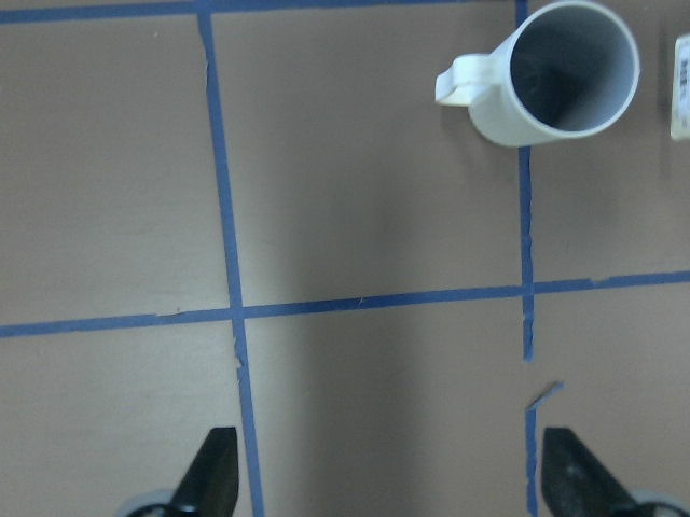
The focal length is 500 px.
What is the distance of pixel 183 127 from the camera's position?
401 mm

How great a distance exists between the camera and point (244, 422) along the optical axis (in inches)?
17.22

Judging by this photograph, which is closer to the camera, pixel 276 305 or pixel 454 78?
pixel 454 78

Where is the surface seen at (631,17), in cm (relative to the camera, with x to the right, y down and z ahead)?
(23.1, -19.7, 40.7)

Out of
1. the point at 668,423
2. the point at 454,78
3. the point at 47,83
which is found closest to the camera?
the point at 454,78

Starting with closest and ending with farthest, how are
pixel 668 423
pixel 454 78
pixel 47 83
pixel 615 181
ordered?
pixel 454 78, pixel 47 83, pixel 615 181, pixel 668 423

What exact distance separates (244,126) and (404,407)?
27.8cm

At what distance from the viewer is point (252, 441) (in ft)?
1.443

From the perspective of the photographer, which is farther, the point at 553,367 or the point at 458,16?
the point at 553,367

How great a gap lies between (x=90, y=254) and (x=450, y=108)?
0.320m

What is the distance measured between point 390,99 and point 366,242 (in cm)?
11.9

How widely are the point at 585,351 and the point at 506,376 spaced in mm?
75

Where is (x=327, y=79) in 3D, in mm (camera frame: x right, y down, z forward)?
(-18, -144, 401)

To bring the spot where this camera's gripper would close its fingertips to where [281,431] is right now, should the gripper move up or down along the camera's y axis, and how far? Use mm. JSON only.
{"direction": "down", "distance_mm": 95}

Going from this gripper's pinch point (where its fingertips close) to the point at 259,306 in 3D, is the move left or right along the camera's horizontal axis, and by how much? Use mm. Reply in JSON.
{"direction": "left", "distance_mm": 89}

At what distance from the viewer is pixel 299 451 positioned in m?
0.444

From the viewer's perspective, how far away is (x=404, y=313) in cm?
43.2

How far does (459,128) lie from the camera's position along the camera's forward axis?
412mm

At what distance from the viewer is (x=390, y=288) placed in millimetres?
428

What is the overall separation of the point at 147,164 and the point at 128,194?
1.14 inches

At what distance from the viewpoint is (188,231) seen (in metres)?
0.412

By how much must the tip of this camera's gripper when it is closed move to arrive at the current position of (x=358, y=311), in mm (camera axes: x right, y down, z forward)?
(-4, -12, 269)

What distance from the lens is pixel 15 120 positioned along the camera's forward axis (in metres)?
0.393

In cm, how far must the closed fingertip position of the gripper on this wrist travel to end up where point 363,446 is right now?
30.6

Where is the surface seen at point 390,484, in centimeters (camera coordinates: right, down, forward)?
(3.7, 20.6, 45.2)

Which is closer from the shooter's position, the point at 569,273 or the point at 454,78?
the point at 454,78

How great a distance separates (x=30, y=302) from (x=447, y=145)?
1.215ft
